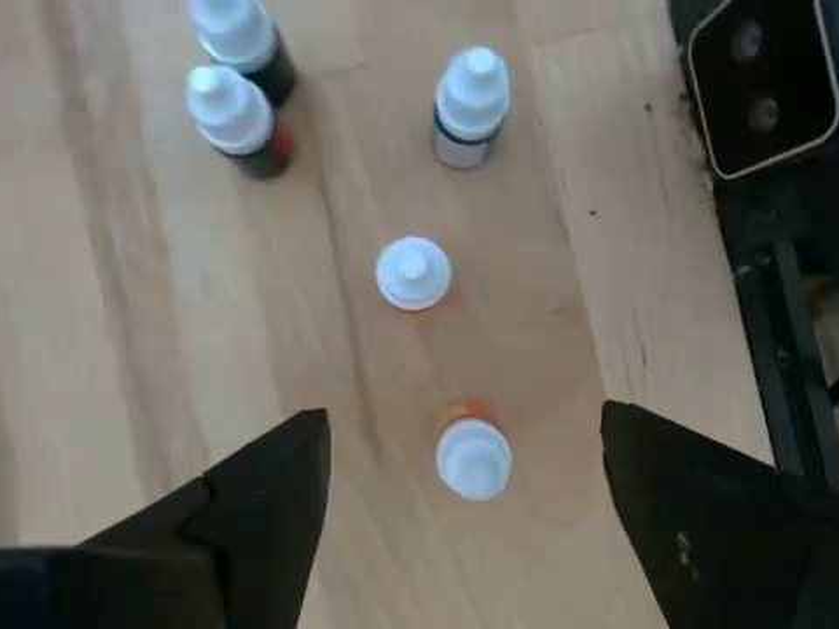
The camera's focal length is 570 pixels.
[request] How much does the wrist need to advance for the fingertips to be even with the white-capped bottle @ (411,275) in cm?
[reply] Roughly 2.2 centimetres ahead of the tips.
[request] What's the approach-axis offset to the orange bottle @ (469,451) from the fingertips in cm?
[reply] About 1.2 centimetres.
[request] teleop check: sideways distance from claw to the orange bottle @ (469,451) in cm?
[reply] 0.3 centimetres to the right.
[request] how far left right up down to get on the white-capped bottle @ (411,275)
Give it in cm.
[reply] Adjust 1.0 centimetres to the left and 2.3 centimetres up.
